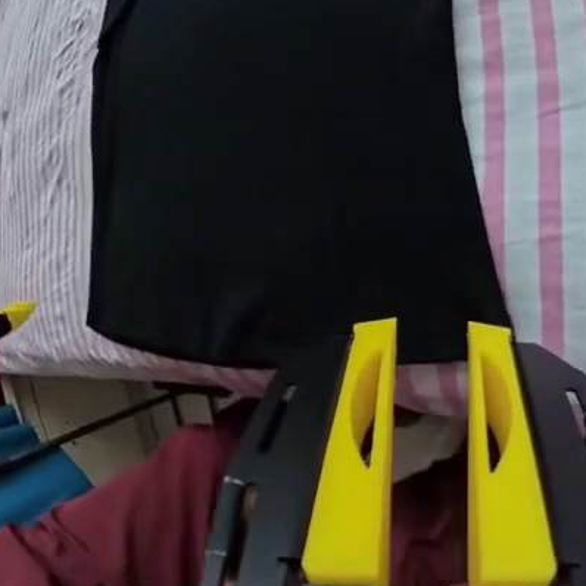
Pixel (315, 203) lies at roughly 0.310 metres from the camera.
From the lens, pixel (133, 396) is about 1.484 metres away.
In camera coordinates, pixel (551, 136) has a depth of 0.207 metres.
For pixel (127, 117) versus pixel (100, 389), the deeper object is pixel (100, 389).
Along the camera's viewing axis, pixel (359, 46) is 0.281 metres out.
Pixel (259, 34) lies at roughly 0.339 metres from the camera.
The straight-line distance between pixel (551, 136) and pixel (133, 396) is 1.549 metres.
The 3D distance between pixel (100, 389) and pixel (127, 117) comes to 1.127 metres.
